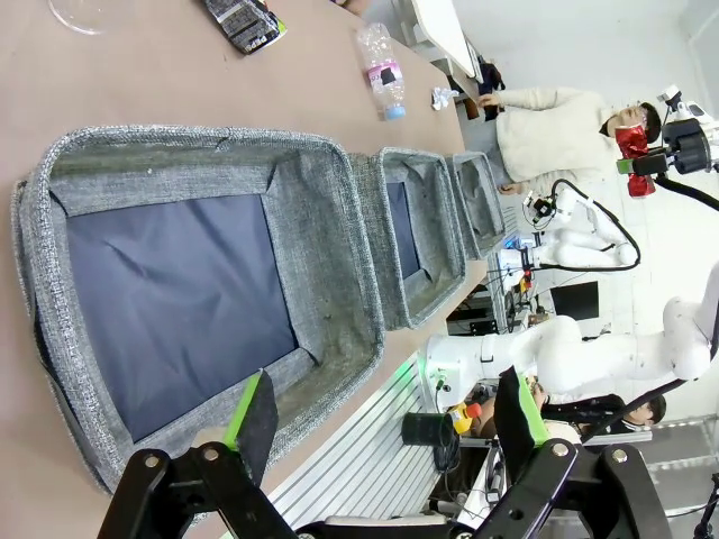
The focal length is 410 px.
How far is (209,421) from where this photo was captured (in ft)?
0.978

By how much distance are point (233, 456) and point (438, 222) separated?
647 millimetres

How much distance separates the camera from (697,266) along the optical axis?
2.715 m

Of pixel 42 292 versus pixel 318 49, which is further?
pixel 318 49

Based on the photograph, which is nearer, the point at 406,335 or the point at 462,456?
the point at 406,335

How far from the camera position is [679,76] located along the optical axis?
240.0 cm

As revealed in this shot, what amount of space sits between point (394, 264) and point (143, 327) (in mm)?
276

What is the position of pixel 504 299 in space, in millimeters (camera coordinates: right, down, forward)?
(767, 128, 2111)

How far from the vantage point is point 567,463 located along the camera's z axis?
0.087 meters

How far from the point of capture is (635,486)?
0.074 m

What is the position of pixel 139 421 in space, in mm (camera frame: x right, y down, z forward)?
(-159, 104, 248)

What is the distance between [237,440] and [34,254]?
0.489 ft

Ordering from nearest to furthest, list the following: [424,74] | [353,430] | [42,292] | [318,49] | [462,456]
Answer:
1. [42,292]
2. [318,49]
3. [353,430]
4. [424,74]
5. [462,456]

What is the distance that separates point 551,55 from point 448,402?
3.242 m

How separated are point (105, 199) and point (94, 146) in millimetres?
73

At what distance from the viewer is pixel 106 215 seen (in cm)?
24.2

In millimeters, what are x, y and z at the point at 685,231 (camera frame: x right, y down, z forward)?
(2768, -375, 2701)

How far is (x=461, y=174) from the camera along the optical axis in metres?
0.983

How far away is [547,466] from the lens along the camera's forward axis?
0.087 metres

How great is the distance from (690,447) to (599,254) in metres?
2.609

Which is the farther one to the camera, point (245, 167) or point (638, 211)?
point (638, 211)

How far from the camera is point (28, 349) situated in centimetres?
18.9

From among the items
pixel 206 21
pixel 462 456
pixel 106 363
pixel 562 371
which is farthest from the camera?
pixel 462 456
